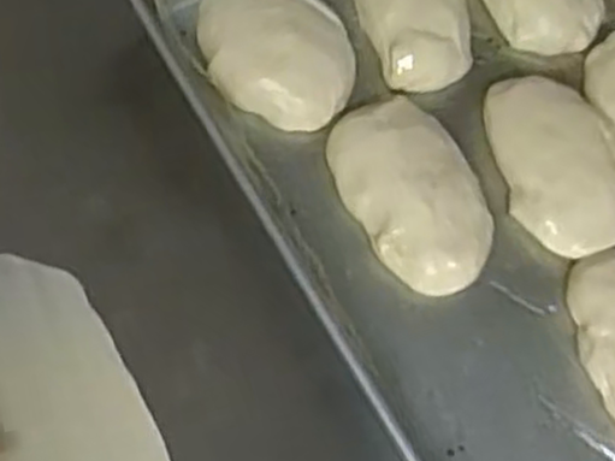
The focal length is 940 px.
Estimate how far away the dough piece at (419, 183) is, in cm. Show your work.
Edge pixels: (352, 110), (467, 288)
Real size ~ 12.2 cm
Size in pixels = sqrt((467 - 352)**2 + (288 - 110)**2) = 212 px
Distance = focal length * real size / size in pixels = 940 * 12.2 / 212 = 54.1 cm
